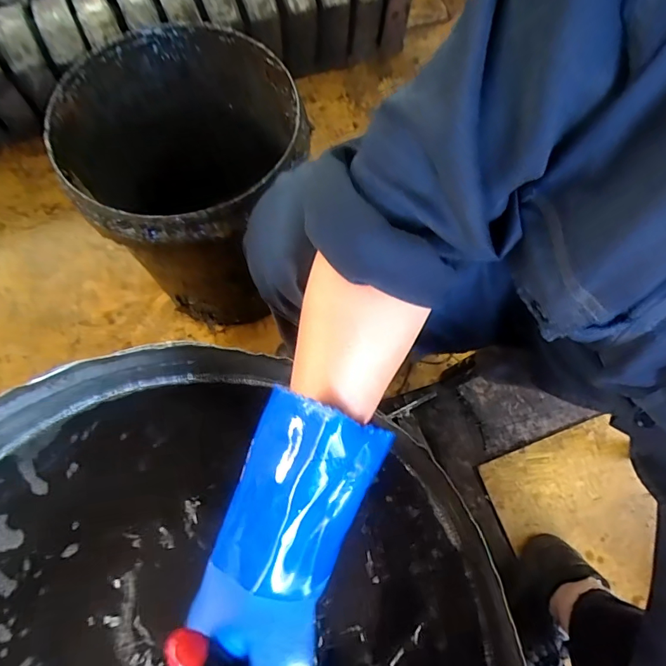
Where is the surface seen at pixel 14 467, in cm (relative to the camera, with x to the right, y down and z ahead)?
(-32.0, 13.5, 43.8)

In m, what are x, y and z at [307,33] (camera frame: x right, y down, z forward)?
(-0.052, -0.622, 0.906)

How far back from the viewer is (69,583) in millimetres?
400

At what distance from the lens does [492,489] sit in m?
0.706

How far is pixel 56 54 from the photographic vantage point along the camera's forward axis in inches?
31.62

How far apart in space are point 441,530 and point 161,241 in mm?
422

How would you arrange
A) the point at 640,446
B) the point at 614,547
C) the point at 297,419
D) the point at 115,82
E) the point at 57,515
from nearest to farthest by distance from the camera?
the point at 297,419 < the point at 640,446 < the point at 57,515 < the point at 115,82 < the point at 614,547

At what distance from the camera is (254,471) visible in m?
0.279

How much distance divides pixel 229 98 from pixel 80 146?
0.710 ft

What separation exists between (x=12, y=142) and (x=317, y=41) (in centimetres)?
67.9

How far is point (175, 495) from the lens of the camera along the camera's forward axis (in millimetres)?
428

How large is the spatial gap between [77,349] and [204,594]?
0.634m

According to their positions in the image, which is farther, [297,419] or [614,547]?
[614,547]

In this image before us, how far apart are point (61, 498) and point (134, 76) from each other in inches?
21.56

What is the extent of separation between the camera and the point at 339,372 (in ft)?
0.854

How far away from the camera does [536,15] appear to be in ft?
0.552

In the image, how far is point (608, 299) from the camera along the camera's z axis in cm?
20.4

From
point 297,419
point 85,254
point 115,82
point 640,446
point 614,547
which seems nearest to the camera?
point 297,419

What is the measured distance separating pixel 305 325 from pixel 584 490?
0.672 meters

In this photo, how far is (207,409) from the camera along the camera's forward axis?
0.472 metres

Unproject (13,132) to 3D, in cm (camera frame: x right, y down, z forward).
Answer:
(-66.9, -42.0, 91.1)

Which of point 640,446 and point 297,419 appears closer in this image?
point 297,419

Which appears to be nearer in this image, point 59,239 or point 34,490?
point 34,490
